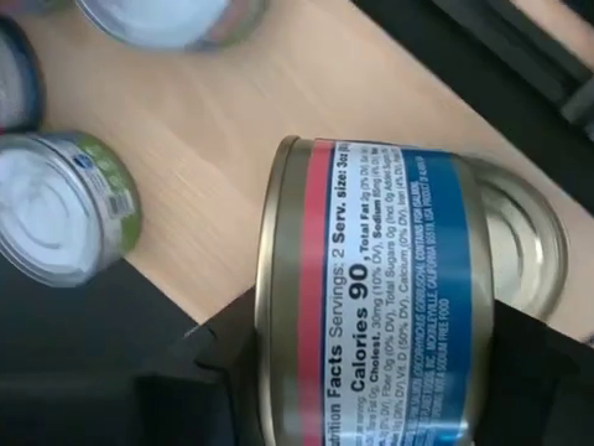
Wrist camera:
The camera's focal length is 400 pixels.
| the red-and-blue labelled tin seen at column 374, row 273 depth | 7.0 cm. |
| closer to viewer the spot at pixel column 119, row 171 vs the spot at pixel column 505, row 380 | The spot at pixel column 505, row 380. |
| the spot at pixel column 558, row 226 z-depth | 15.9 cm. |
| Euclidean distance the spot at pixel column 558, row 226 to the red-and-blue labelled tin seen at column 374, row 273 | 13.1 cm. |
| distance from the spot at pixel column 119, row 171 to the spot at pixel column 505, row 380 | 21.4 cm. |
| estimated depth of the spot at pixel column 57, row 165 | 20.7 cm. |
